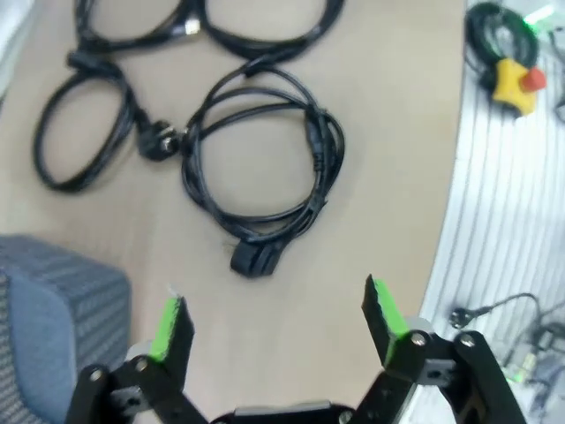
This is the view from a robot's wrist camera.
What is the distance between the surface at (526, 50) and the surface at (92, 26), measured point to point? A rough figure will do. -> 720 mm.
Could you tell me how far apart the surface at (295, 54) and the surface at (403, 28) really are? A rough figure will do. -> 134 mm.
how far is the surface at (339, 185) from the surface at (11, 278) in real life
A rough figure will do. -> 436 mm.
